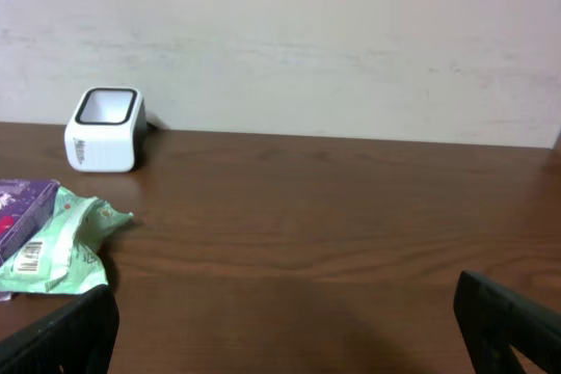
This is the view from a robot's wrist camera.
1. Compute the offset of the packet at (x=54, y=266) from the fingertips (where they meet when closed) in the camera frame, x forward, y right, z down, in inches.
(6.8, -7.0, 1.2)
